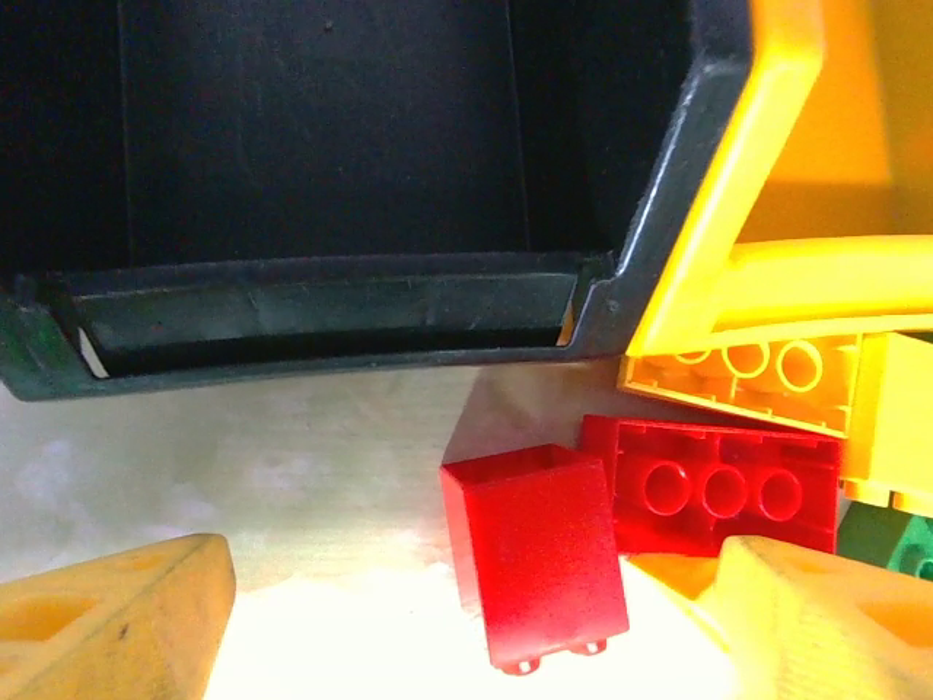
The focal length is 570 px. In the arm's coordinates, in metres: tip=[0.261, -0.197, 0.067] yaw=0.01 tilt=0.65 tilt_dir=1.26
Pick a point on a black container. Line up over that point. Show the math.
Black container: pixel (257, 188)
Where the gripper would land: (433, 493)
Gap right in the picture ≈ -0.044 m
Gap up in the picture ≈ 0.073 m
Picture right, in the arm's axes = (cos(yaw), sin(yaw)) = (cos(0.01), sin(0.01)) = (1.000, 0.010)
Picture up, in the arm's axes = (-sin(yaw), cos(yaw)) = (-0.010, 1.000)
Move = gap right × picture right + gap up × picture up = -0.044 × (1.000, 0.010) + 0.073 × (-0.010, 1.000) = (-0.045, 0.073) m
Target = tip + move = (0.261, -0.197) + (-0.045, 0.073) = (0.216, -0.124) m
Length of the move = √((-0.045)² + 0.073²) = 0.086 m
Lined up before moving (within 0.02 m)? 0.086 ≥ 0.02, so no
